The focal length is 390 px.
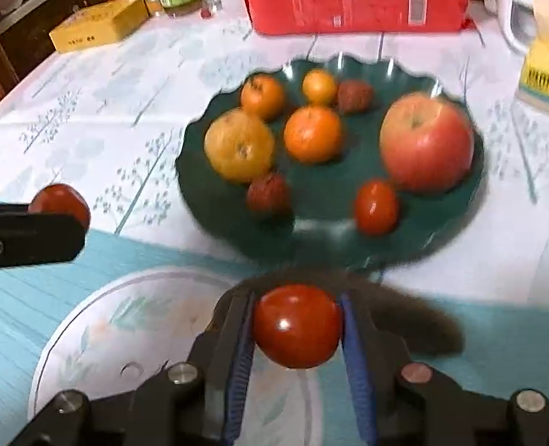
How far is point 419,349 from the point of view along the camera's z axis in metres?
0.186

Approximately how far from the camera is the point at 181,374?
79 mm

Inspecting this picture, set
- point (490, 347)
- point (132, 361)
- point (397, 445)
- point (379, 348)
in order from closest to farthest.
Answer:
1. point (397, 445)
2. point (379, 348)
3. point (490, 347)
4. point (132, 361)

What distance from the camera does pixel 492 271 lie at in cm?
22.1

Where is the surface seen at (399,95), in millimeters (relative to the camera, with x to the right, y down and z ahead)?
(113, -116, 324)

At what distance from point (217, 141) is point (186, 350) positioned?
14.6 cm

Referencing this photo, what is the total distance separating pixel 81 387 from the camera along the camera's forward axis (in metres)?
0.220

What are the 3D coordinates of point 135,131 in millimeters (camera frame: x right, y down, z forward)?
(-147, -94, 379)

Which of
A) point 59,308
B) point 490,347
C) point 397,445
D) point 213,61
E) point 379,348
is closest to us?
point 397,445

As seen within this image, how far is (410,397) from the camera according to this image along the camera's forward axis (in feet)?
0.237

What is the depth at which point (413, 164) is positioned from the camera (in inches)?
9.13

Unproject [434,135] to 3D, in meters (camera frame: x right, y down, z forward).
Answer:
(0.101, -0.054, 0.222)

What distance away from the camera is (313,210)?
0.271 meters

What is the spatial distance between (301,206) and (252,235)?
45 millimetres

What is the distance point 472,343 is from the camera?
197 millimetres

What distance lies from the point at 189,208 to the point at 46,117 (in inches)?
13.69

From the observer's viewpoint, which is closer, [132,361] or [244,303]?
[244,303]

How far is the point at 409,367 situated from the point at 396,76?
0.314 metres

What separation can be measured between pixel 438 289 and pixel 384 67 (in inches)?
8.75

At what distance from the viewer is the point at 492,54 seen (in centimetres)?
37.0

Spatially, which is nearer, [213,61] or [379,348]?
[379,348]

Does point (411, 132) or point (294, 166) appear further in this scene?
point (294, 166)

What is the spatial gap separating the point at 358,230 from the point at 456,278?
7.3cm
